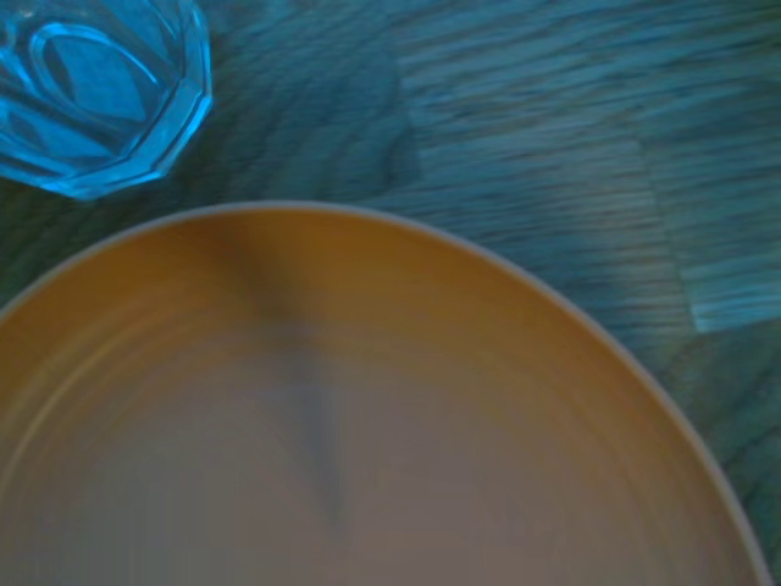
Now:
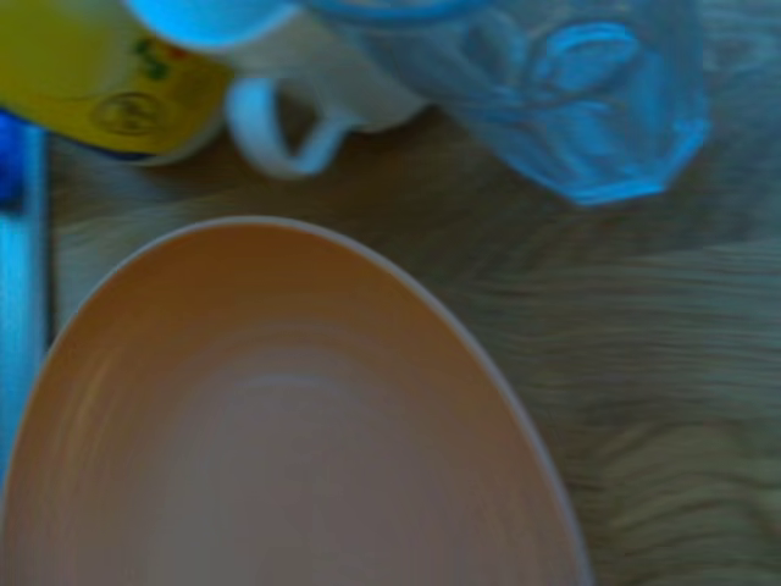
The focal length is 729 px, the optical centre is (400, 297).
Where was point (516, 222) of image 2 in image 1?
[6, 227]
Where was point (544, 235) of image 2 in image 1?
[39, 239]
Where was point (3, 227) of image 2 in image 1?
out of view
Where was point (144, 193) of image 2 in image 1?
out of view
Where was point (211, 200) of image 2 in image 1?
out of view
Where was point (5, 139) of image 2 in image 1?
out of view
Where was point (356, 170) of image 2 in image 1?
out of view
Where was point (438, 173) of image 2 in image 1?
out of view
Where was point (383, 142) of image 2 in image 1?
out of view
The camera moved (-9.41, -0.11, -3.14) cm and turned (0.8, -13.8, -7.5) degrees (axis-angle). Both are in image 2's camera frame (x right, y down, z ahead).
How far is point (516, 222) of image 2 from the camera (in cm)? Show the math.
Match in image 1: (6, 227)
Lens distortion: small
Without the rotation = (6, 227) rotated by (-0.8, 13.8, 7.5) degrees = (221, 208)
Shift in x = 221 - 516 = -295 px
Pixels from centre = 221 - 400 = -179 px
Depth = (focal length * move right - pixels from centre * move ahead) / shift = (729 * (-9.41) - (-179) * (-3.14)) / (-295) = (-6859.89 - 562.06) / (-295) = -7421.95 / (-295) = 25.2 cm
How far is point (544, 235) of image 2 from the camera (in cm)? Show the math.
Match in image 1: (39, 239)
Lens distortion: small
Without the rotation = (39, 239) rotated by (-0.8, 13.8, 7.5) degrees = (246, 222)
Shift in x = 246 - 544 = -298 px
Pixels from centre = 246 - 400 = -154 px
Depth = (focal length * move right - pixels from centre * move ahead) / shift = (729 * (-9.41) - (-154) * (-3.14)) / (-298) = (-6859.89 - 483.56) / (-298) = -7343.45 / (-298) = 24.6 cm
